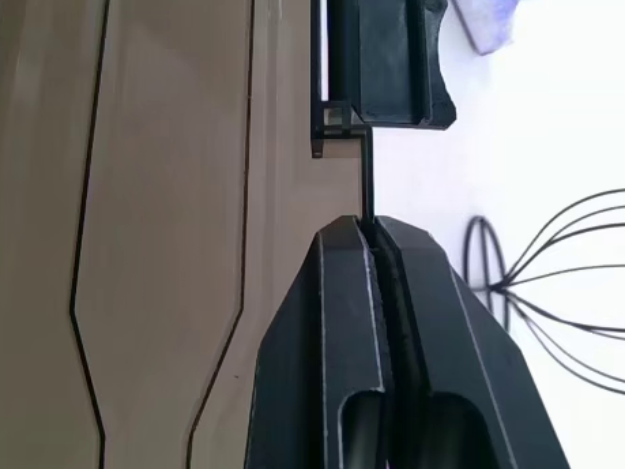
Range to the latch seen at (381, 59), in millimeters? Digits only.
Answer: 112
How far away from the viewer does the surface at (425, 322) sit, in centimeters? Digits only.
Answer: 6.6
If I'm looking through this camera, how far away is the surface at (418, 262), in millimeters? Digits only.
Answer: 75
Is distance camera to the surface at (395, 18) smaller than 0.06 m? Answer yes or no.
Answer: No
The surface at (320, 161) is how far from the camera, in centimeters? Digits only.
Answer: 11.7
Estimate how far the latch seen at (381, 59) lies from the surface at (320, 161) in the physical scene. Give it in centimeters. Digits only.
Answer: 2.5
